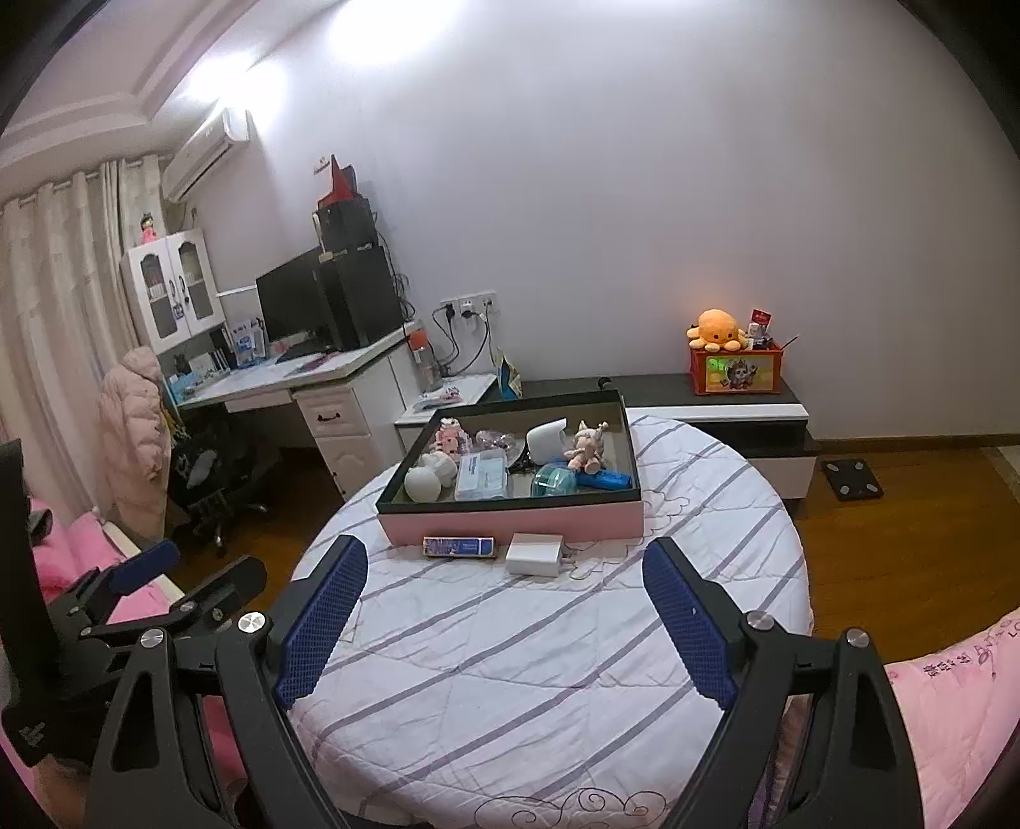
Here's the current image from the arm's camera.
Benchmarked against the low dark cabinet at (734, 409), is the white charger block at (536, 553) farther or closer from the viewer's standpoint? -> closer
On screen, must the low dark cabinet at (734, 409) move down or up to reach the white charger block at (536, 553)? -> down
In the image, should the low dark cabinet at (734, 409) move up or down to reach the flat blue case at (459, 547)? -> down
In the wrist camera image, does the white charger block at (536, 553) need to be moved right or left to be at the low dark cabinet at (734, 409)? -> right
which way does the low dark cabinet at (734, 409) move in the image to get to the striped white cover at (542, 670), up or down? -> down
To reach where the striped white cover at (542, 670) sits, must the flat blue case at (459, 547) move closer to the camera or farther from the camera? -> closer
